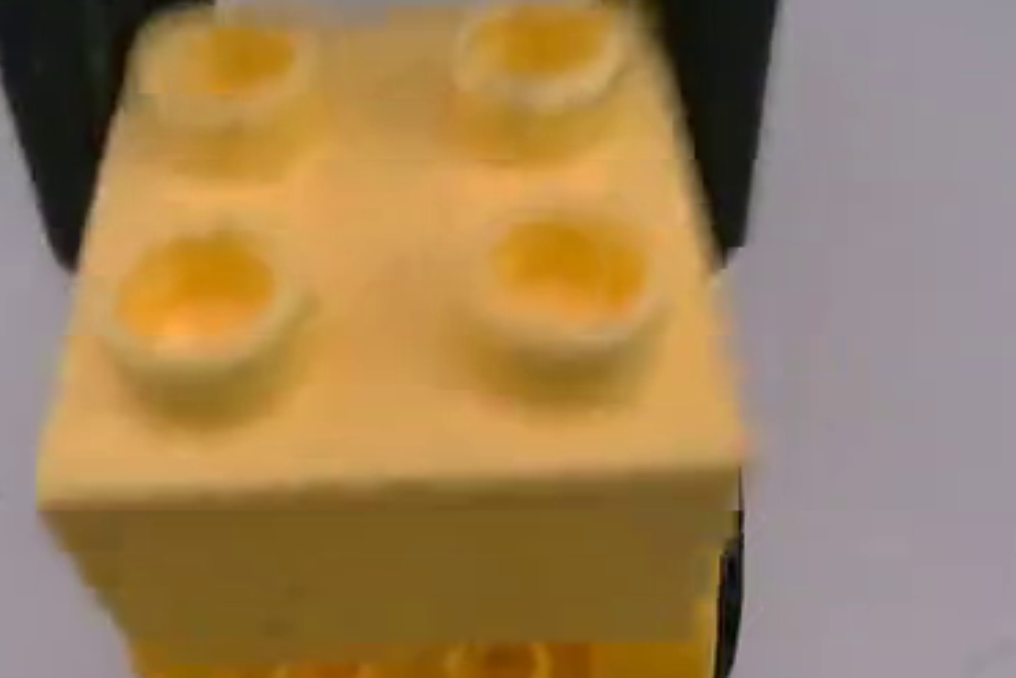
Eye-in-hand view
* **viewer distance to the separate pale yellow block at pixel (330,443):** 49 mm.
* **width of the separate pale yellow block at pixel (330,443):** 31 mm.
